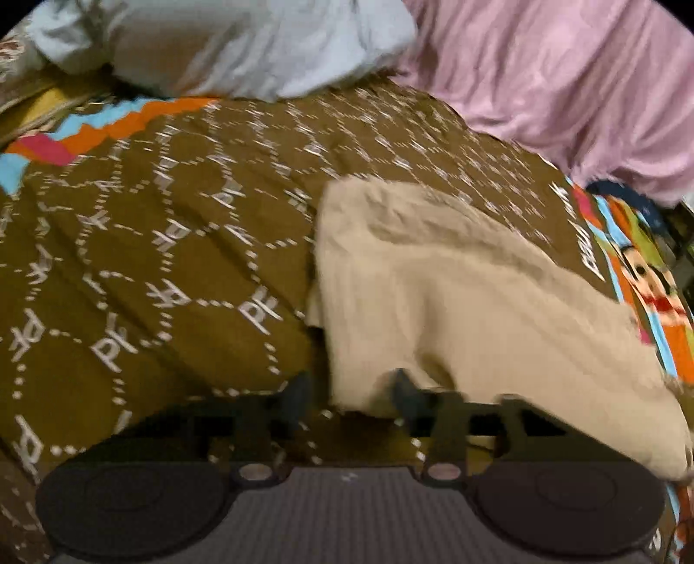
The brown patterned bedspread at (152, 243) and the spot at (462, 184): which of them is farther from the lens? the spot at (462, 184)
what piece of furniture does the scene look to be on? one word bed
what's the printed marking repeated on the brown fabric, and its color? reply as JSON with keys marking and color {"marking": "letters and dotted lines", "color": "white"}
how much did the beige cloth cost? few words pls can't tell from the photo
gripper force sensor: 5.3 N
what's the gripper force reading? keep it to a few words 5.3 N
